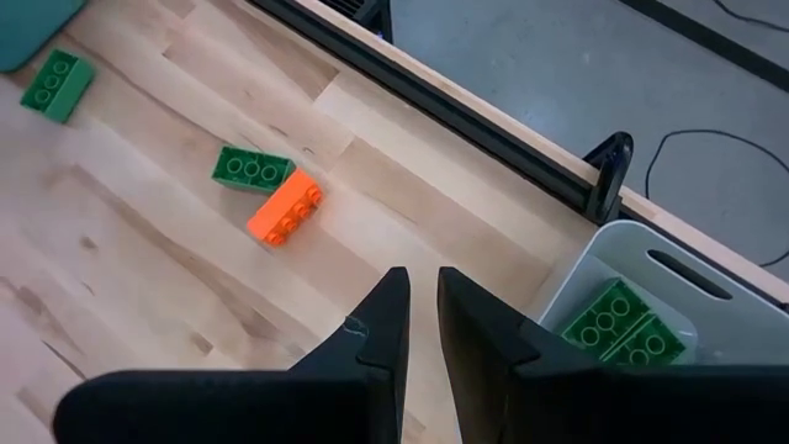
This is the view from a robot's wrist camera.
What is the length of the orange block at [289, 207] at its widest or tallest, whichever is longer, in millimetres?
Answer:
approximately 64 millimetres
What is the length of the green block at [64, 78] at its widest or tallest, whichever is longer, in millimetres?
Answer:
approximately 62 millimetres
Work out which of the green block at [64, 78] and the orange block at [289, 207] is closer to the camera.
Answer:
the orange block
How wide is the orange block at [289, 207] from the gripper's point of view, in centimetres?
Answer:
approximately 3.3 centimetres
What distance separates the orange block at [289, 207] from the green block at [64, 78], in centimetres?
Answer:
approximately 26.7 centimetres
